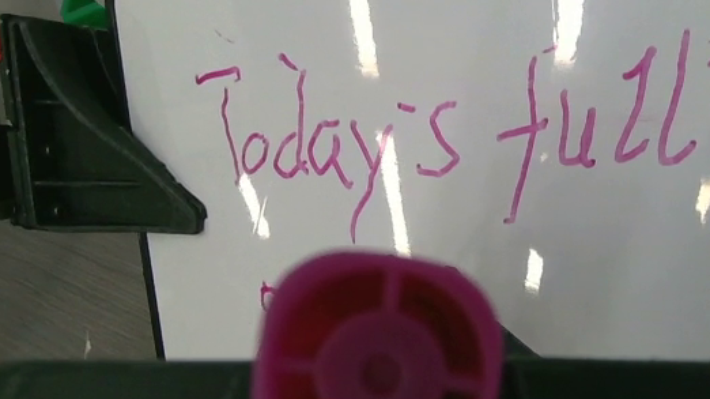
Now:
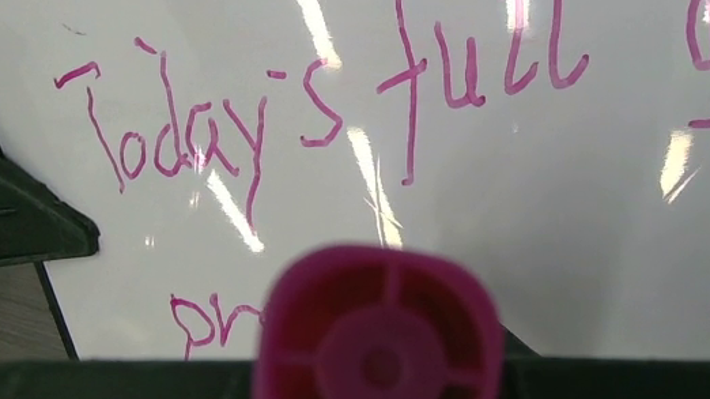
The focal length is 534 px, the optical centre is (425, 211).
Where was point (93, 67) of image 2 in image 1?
[234, 71]
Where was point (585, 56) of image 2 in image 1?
[693, 141]
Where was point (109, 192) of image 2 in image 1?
[224, 182]
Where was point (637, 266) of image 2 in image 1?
[707, 329]
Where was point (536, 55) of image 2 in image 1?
[649, 133]
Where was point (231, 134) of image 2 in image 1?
[352, 151]
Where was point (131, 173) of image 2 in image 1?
[249, 169]
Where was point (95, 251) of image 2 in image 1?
[200, 231]
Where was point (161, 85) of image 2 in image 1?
[295, 97]
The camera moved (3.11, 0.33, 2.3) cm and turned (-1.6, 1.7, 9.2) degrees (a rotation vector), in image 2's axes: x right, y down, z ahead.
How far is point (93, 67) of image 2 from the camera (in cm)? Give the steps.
Same point in image 1: (234, 71)
Lens distortion: small
With the camera's turn undone = (234, 71) rotated by (1.6, -1.7, -9.2) degrees = (193, 88)
Shift in x = 193 - 93 = 100 px
Pixels from centre = 193 - 425 = -232 px
Depth = (focal length × move right - pixels from centre × move ahead) / shift = (534 × 3.11 - (-232) × 2.3) / 100 = (1660.74 - (-533.6)) / 100 = 2194.34 / 100 = 21.9 cm
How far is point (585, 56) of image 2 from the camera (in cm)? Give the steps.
Same point in image 1: (693, 141)
Lens distortion: small
With the camera's turn undone = (693, 141) rotated by (1.6, -1.7, -9.2) degrees = (659, 87)
Shift in x = 659 - 585 = 74 px
Pixels from centre = 659 - 425 = 234 px
Depth = (focal length × move right - pixels from centre × move ahead) / shift = (534 × 3.11 - 234 × 2.3) / 74 = (1660.74 - 538.2) / 74 = 1122.54 / 74 = 15.2 cm
